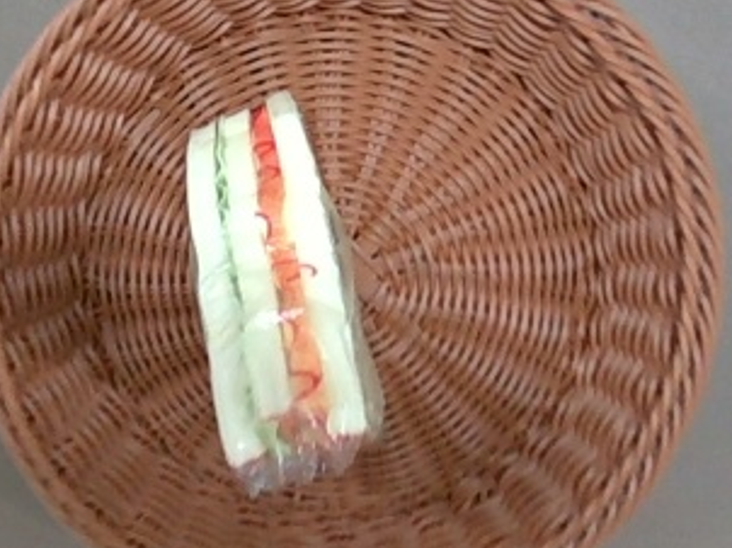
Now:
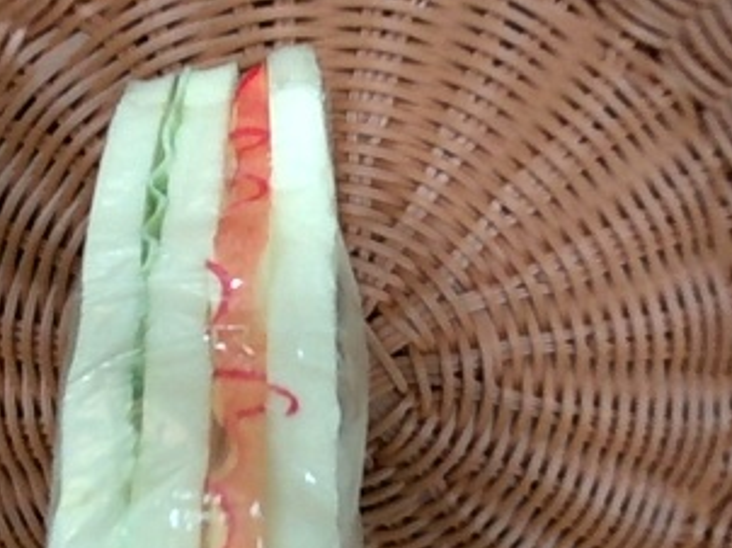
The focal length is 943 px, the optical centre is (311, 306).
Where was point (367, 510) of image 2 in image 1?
[377, 351]
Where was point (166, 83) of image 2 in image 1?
[211, 127]
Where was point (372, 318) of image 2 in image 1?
[355, 237]
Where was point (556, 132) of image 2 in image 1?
[437, 108]
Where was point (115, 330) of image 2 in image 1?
[216, 256]
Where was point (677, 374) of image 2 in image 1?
[543, 235]
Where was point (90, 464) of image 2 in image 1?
[219, 317]
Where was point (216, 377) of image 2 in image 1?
[273, 266]
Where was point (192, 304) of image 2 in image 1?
[253, 235]
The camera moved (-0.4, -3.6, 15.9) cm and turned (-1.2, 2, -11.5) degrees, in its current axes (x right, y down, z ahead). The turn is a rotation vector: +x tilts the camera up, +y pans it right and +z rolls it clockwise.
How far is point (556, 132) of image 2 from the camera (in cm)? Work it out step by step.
Match in image 1: (437, 108)
Lens distortion: small
Without the rotation = (437, 108) rotated by (1.2, -2, 11.5) degrees = (443, 114)
Disparity in x = 443 - 556 = -113 px
Pixels from centre = 443 - 311 = 132 px
Depth = (focal length × move right - pixels from centre × move ahead) / disparity = (943 × (-0.4) - 132 × 15.9) / (-113) = (-377.2 - 2098.8) / (-113) = -2476 / (-113) = 21.9 cm
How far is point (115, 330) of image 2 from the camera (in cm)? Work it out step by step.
Match in image 1: (216, 256)
Lens distortion: small
Without the rotation = (216, 256) rotated by (1.2, -2, 11.5) degrees = (197, 215)
Disparity in y = 215 - 330 = -115 px
Pixels from centre = 215 - 306 = -91 px
Depth = (focal length × move down - pixels from centre × move ahead) / disparity = (943 × (-3.6) - (-91) × 15.9) / (-115) = (-3394.8 - (-1446.9)) / (-115) = -1947.9 / (-115) = 16.9 cm
